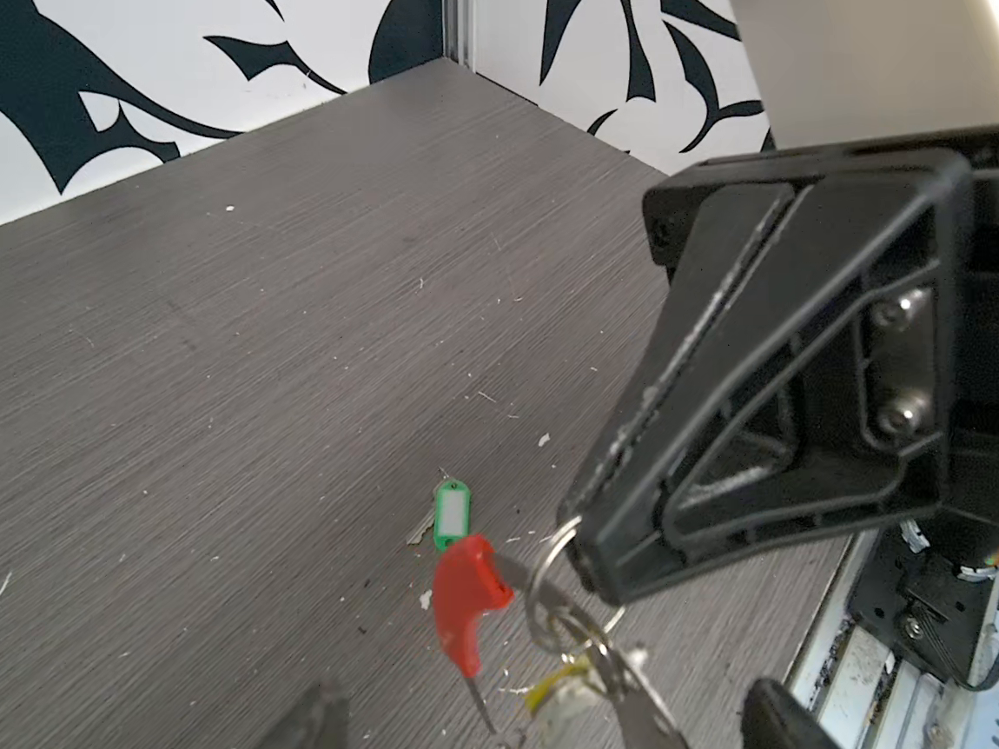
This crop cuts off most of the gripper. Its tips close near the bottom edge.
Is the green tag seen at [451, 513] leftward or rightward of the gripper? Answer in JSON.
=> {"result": "left"}
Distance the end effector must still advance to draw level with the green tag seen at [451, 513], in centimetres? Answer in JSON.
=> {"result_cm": 24.9}
